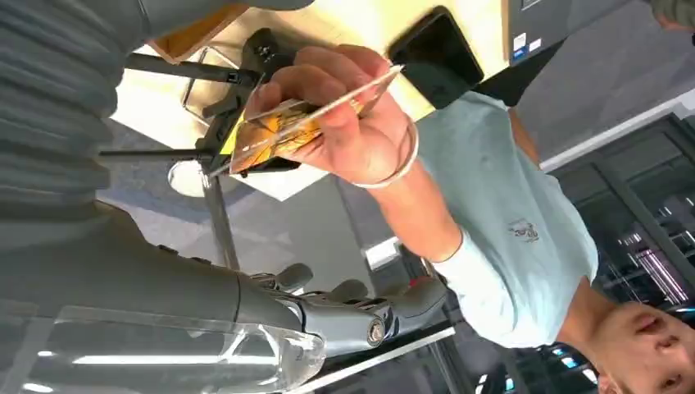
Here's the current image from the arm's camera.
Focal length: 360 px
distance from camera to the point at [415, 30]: 40.2 cm
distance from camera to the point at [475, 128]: 69.3 cm
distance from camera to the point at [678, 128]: 300.1 cm
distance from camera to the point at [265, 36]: 31.0 cm
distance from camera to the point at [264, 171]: 47.2 cm
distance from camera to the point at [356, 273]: 101.8 cm
